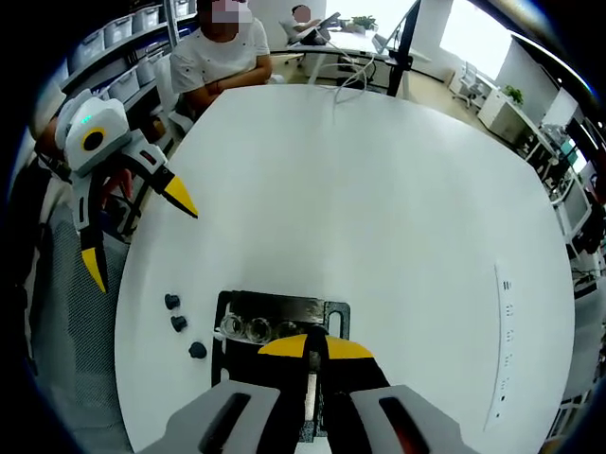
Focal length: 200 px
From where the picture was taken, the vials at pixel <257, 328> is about 5.6 in away.
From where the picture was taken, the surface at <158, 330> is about 6.7 in away.
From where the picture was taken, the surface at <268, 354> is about 3.2 in away.
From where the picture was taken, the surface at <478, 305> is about 7.6 in away.
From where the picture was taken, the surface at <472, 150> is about 13.3 in away.
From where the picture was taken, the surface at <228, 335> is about 5.4 in away.
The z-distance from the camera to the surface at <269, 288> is 7.9 in.
